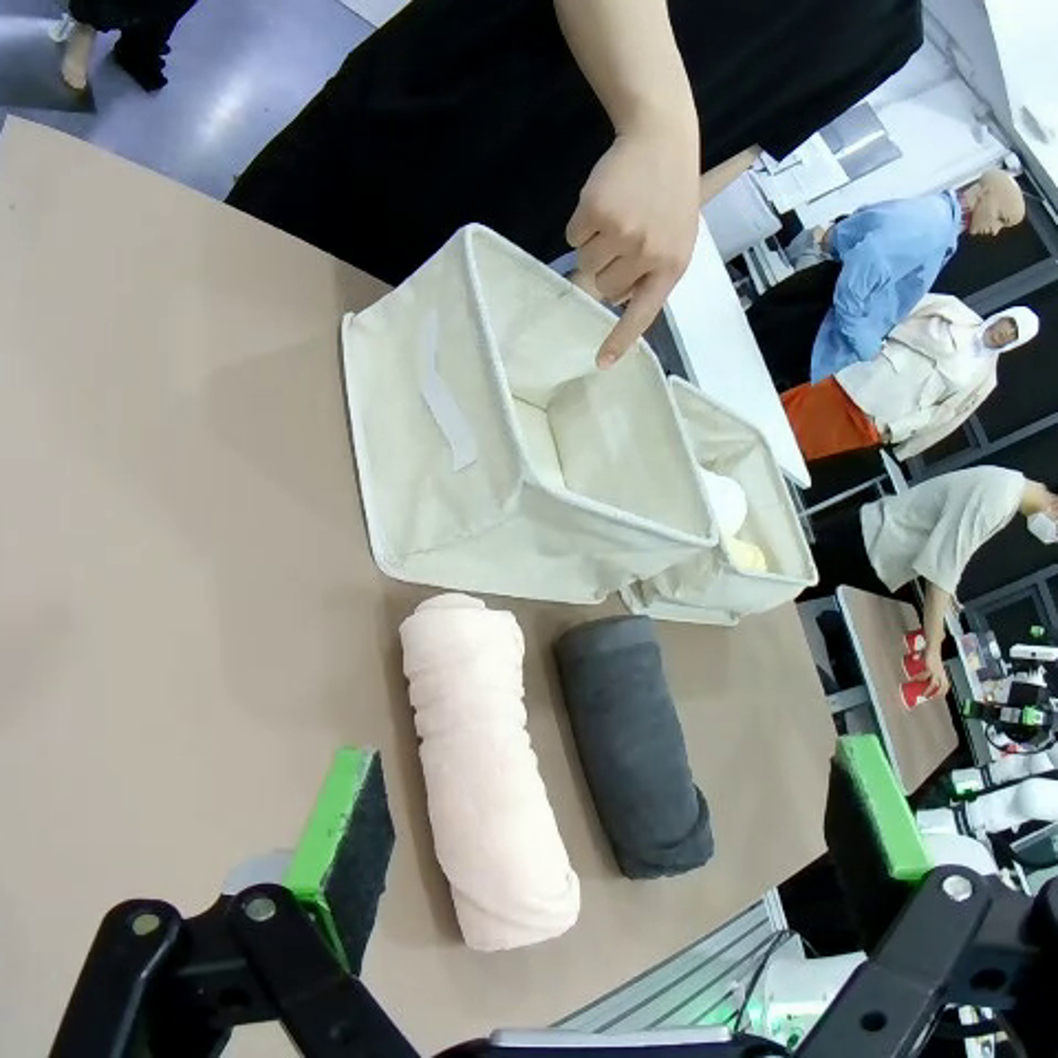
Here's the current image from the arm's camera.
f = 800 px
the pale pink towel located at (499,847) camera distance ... 418 millimeters
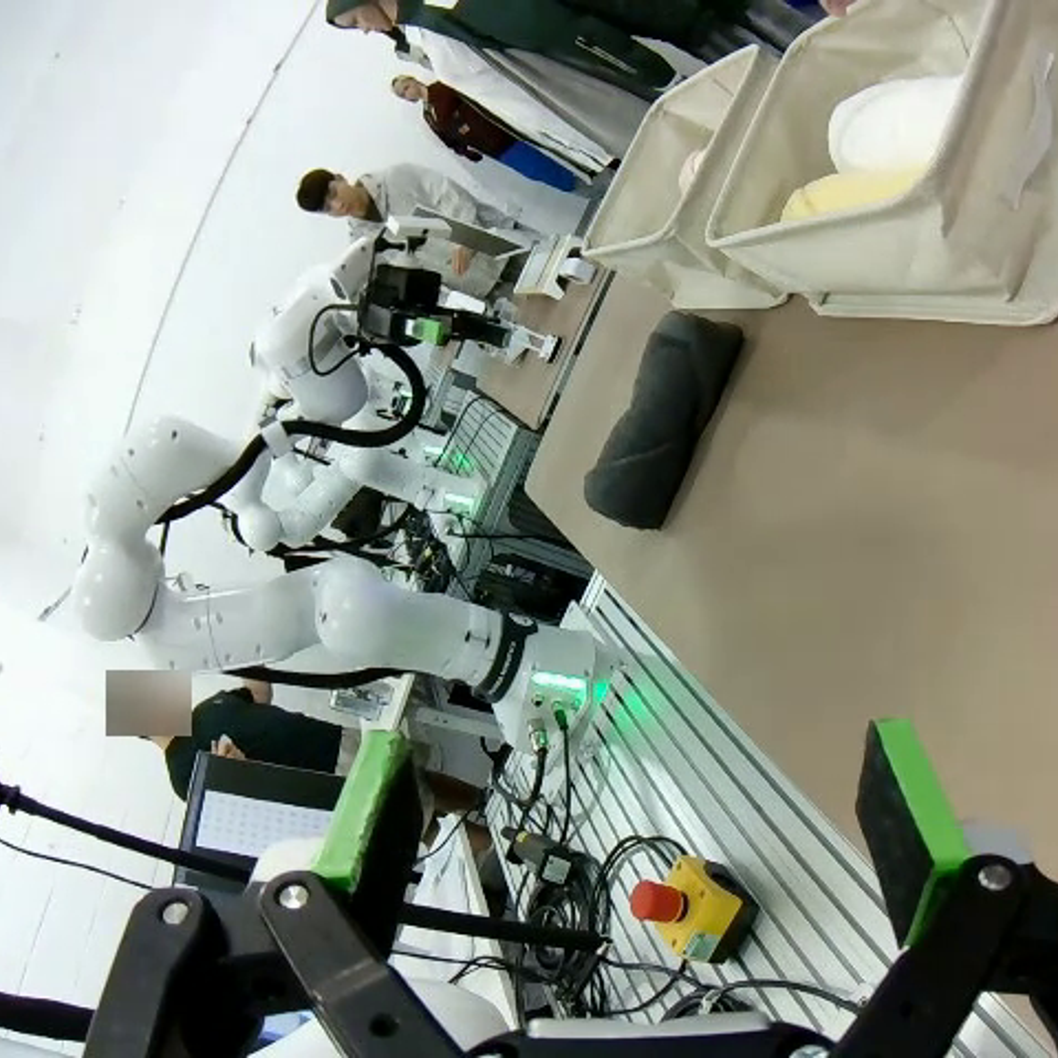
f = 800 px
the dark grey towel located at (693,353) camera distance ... 717 millimeters
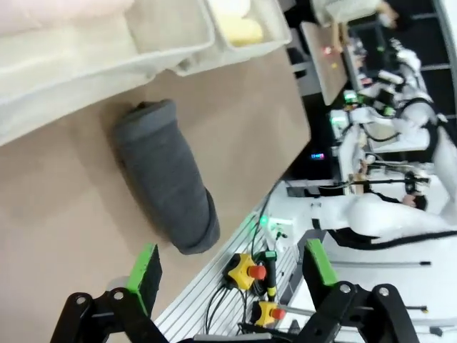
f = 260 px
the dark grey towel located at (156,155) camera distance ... 293 millimeters
